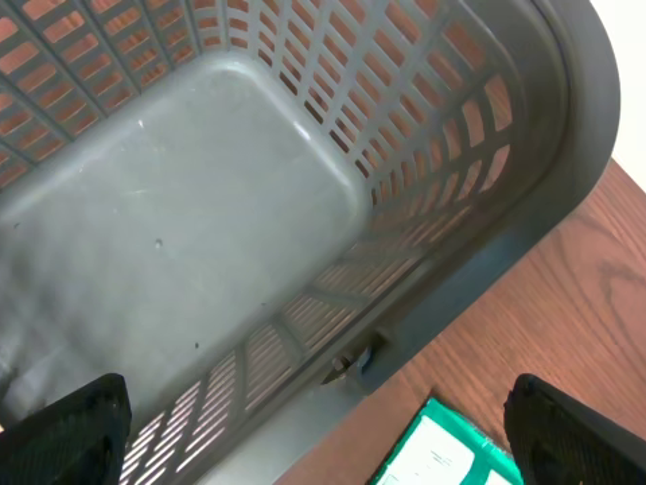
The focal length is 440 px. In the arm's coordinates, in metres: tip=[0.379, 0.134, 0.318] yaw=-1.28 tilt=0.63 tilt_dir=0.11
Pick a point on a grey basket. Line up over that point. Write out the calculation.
Grey basket: at (189, 243)
Going straight down, the gripper lands at: (270, 334)
Gap right in the picture ≈ -0.077 m
Gap up in the picture ≈ 0.084 m
Picture right, in the arm's axes = (cos(yaw), sin(yaw)) = (cos(-1.28), sin(-1.28)) = (0.287, -0.958)
Picture up, in the arm's axes = (-sin(yaw), cos(yaw)) = (0.958, 0.287)
Move = gap right × picture right + gap up × picture up = -0.077 × (0.287, -0.958) + 0.084 × (0.958, 0.287) = (0.058, 0.098) m
New position = tip + move = (0.379, 0.134) + (0.058, 0.098) = (0.437, 0.232) m
Length of the move = √(0.058² + 0.098²) = 0.114 m
Lined up to begin with (within 0.02 m)? 0.114 ≥ 0.02, so no
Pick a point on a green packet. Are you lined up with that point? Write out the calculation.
Green packet: at (443, 453)
Going straight down, the gripper lands at: (270, 334)
Gap right in the picture ≈ 0.163 m
Gap up in the picture ≈ -0.109 m
Picture right, in the arm's axes = (cos(yaw), sin(yaw)) = (cos(-1.28), sin(-1.28)) = (0.287, -0.958)
Picture up, in the arm's axes = (-sin(yaw), cos(yaw)) = (0.958, 0.287)
Move = gap right × picture right + gap up × picture up = 0.163 × (0.287, -0.958) + (-0.109) × (0.958, 0.287) = (-0.058, -0.187) m
New position = tip + move = (0.379, 0.134) + (-0.058, -0.187) = (0.321, -0.053) m
Length of the move = √((-0.058)² + (-0.187)²) = 0.196 m
Lined up (within 0.02 m)? 0.196 ≥ 0.02, so no
